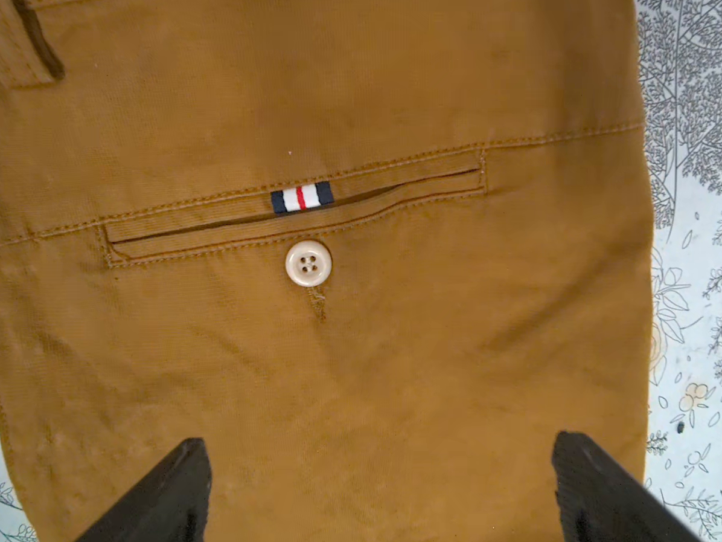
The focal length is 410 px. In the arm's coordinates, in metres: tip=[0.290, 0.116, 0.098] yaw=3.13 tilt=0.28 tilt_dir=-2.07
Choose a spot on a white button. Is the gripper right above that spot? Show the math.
White button: at (308, 258)
Spot straight below the gripper: (352, 316)
Error right in the image ≈ -0.016 m
Error up in the image ≈ 0.024 m
Image right, in the arm's axes = (cos(yaw), sin(yaw)) = (cos(3.13), sin(3.13)) = (-1.000, 0.012)
Image up, in the arm's axes = (-sin(yaw), cos(yaw)) = (-0.012, -1.000)
Move = error right · image right + error up · image up = -0.016 · (-1.000, 0.012) + 0.024 · (-0.012, -1.000) = (0.016, -0.024) m
New position = tip + move = (0.290, 0.116) + (0.016, -0.024) = (0.306, 0.092) m
Length of the move = √(0.016² + (-0.024)²) = 0.029 m
Lined up (within 0.02 m)? 0.029 ≥ 0.02, so no
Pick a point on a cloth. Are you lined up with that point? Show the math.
Cloth: at (368, 36)
Spot straight below the gripper: (352, 316)
Error right in the image ≈ 0.007 m
Error up in the image ≈ 0.096 m
Image right, in the arm's axes = (cos(yaw), sin(yaw)) = (cos(3.13), sin(3.13)) = (-1.000, 0.012)
Image up, in the arm's axes = (-sin(yaw), cos(yaw)) = (-0.012, -1.000)
Move = error right · image right + error up · image up = 0.007 · (-1.000, 0.012) + 0.096 · (-0.012, -1.000) = (-0.008, -0.096) m
New position = tip + move = (0.290, 0.116) + (-0.008, -0.096) = (0.282, 0.020) m
Length of the move = √((-0.008)² + (-0.096)²) = 0.096 m
Lined up (within 0.02 m)? 0.096 ≥ 0.02, so no
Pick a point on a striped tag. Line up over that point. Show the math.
Striped tag: at (312, 195)
Spot straight below the gripper: (352, 316)
Error right in the image ≈ -0.014 m
Error up in the image ≈ 0.046 m
Image right, in the arm's axes = (cos(yaw), sin(yaw)) = (cos(3.13), sin(3.13)) = (-1.000, 0.012)
Image up, in the arm's axes = (-sin(yaw), cos(yaw)) = (-0.012, -1.000)
Move = error right · image right + error up · image up = -0.014 · (-1.000, 0.012) + 0.046 · (-0.012, -1.000) = (0.013, -0.046) m
New position = tip + move = (0.290, 0.116) + (0.013, -0.046) = (0.303, 0.070) m
Length of the move = √(0.013² + (-0.046)²) = 0.048 m
Lined up already (within 0.02 m)? 0.048 ≥ 0.02, so no
